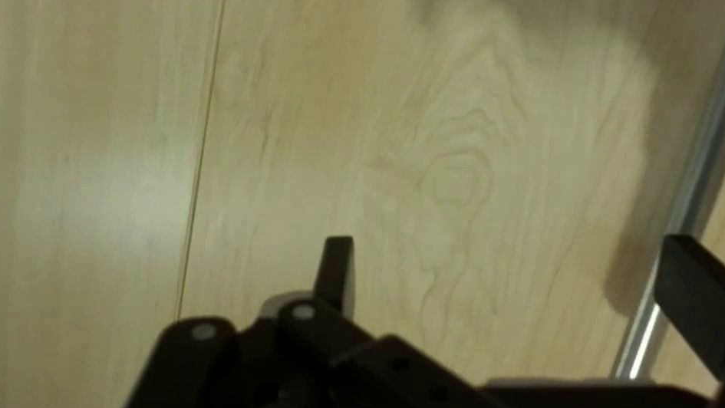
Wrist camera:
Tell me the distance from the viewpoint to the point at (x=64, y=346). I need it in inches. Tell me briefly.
From where the picture was taken, the point at (x=64, y=346) is about 24.4 inches away.

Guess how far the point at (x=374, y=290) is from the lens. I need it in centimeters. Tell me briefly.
From the lens, the point at (x=374, y=290) is about 32.6 centimeters away.

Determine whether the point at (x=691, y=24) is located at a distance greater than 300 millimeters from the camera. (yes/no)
no

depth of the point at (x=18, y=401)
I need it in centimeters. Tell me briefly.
From the lens, the point at (x=18, y=401) is about 71.7 centimeters away.

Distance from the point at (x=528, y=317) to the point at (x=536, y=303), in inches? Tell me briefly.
The distance from the point at (x=536, y=303) to the point at (x=528, y=317) is 0.3 inches.

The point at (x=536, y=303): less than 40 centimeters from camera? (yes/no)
yes

